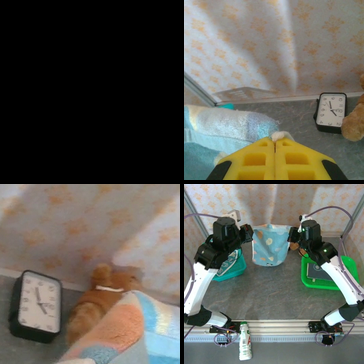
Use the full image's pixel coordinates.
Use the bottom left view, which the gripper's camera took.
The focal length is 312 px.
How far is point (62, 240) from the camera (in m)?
0.687
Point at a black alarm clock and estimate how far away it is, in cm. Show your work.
Position in the image: (36, 305)
Endpoints: (10, 303), (61, 310)
Size in pixels = √((61 − 10)² + (310 − 303)²) = 51 px
Physical size ≈ 10.9 cm
Distance from the camera = focal length × physical size / size in pixels = 312 × 10.9 / 51 = 66.7 cm
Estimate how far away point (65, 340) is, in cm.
67.6
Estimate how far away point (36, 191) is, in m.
0.573
